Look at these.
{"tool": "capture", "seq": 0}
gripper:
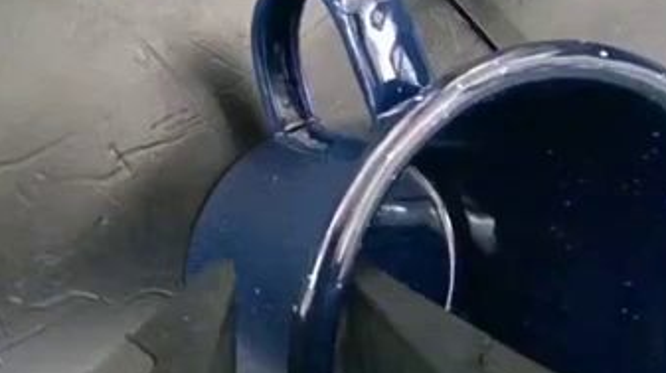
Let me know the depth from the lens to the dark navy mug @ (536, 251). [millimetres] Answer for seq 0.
168 mm.

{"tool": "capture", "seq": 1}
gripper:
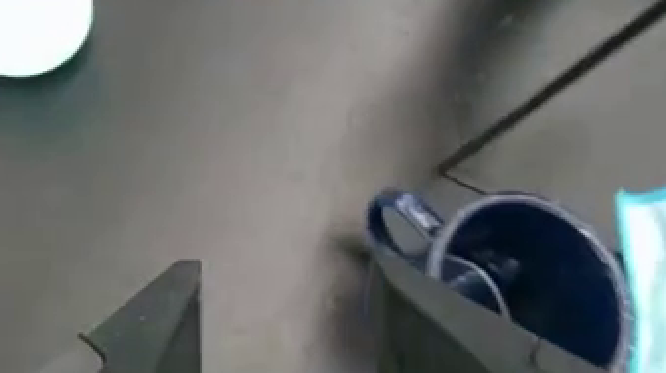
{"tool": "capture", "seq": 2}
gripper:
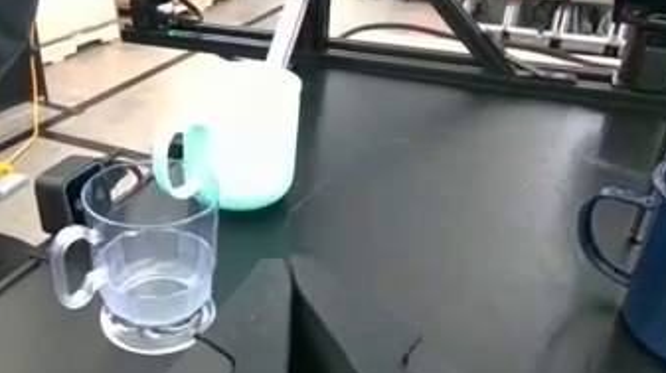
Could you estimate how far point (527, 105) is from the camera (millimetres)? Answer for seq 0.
140 mm.

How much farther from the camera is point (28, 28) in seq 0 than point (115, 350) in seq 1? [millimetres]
83 mm.

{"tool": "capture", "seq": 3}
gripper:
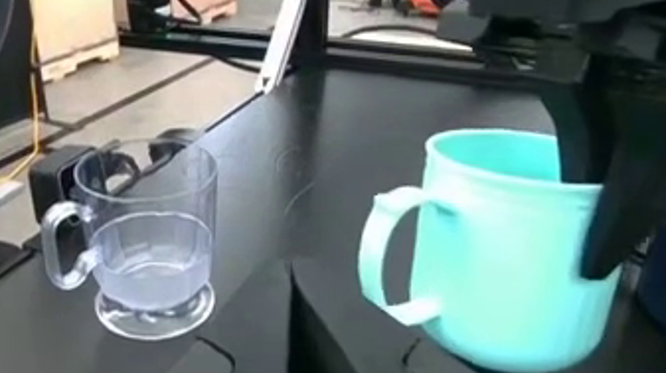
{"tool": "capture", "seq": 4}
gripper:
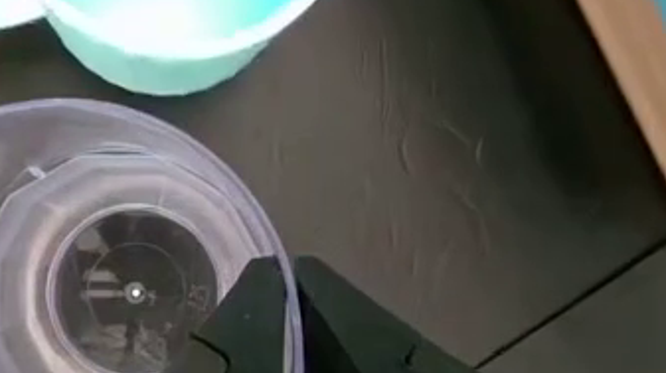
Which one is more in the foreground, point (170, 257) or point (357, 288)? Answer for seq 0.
Point (357, 288).

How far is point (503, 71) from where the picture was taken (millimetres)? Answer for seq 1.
473 mm.

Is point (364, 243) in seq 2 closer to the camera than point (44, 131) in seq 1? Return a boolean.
False

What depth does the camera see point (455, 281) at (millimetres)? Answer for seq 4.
264 mm.

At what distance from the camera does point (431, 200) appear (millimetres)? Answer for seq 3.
278 mm.

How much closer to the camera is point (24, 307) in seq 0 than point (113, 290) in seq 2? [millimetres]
169 mm.

